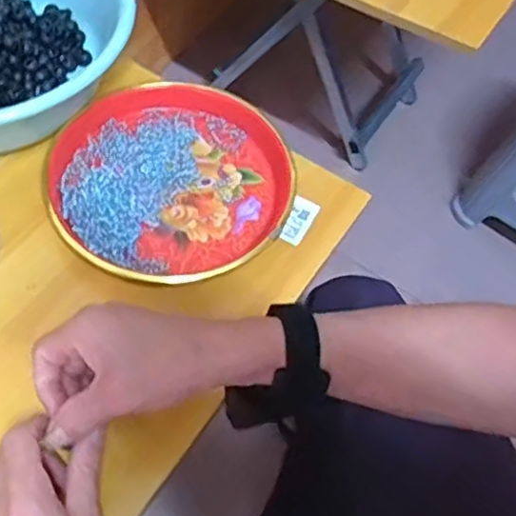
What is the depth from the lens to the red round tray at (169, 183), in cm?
59.9
